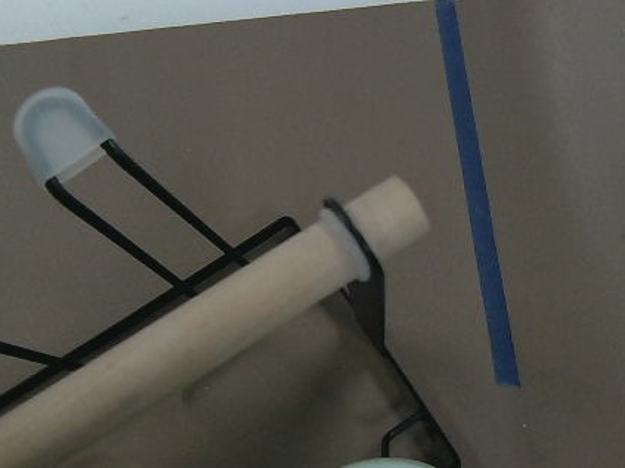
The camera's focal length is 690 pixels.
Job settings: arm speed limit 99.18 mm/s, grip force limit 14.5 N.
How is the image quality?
Dim and slightly blurry

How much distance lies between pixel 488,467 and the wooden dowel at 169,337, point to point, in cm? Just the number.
20.5

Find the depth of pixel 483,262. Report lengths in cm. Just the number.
31.5

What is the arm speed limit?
The arm speed limit is 99.18 mm/s.

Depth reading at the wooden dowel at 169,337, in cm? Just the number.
13.1

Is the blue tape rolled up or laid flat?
Laid flat

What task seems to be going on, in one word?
Insertion

